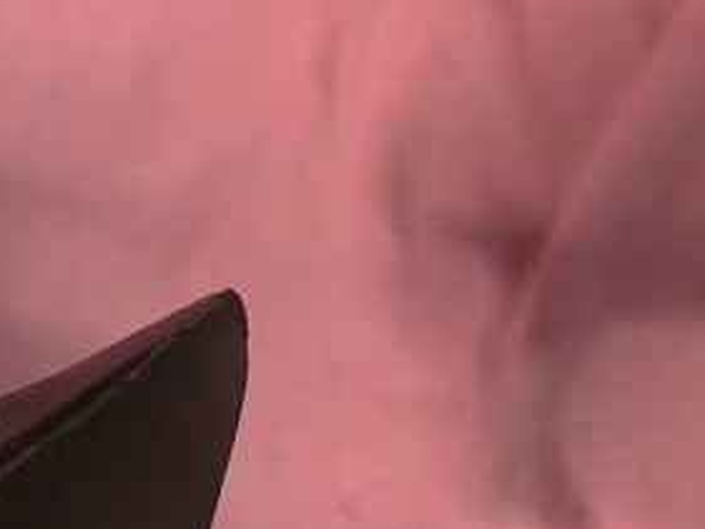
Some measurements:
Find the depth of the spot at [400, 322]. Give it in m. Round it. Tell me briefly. Roughly 0.18 m.
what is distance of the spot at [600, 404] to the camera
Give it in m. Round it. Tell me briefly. The depth is 0.17 m.
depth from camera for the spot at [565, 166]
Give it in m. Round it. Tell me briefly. That's 0.15 m.
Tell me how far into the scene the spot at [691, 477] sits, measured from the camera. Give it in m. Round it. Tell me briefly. It's 0.16 m away.
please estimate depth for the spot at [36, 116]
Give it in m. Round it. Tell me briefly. It's 0.21 m away.
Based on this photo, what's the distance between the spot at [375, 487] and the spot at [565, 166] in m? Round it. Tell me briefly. I get 0.09 m.
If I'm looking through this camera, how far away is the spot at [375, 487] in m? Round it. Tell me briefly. The camera is 0.20 m from the spot at [375, 487].
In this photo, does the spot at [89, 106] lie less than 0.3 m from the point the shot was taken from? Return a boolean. True
